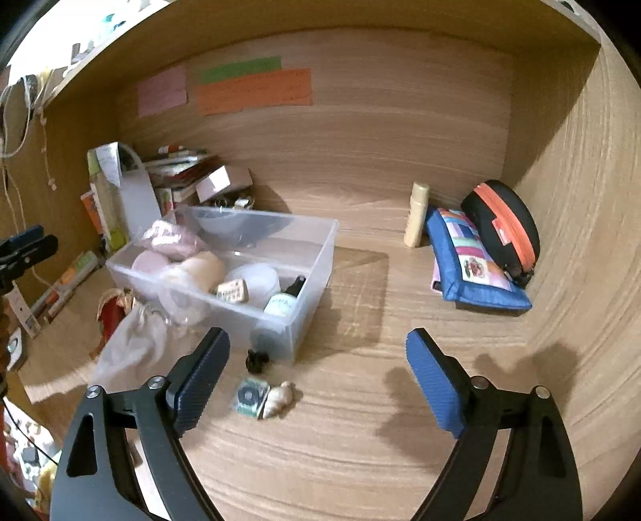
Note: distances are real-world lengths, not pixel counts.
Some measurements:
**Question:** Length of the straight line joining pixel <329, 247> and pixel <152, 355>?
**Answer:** 210 millimeters

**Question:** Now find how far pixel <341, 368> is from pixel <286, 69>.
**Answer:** 413 millimeters

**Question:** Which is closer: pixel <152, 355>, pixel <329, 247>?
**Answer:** pixel <152, 355>

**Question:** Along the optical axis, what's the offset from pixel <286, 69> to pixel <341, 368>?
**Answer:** -74 millimeters

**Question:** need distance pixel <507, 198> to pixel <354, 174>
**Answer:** 238 millimeters

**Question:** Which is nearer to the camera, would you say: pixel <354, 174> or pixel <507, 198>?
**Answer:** pixel <507, 198>

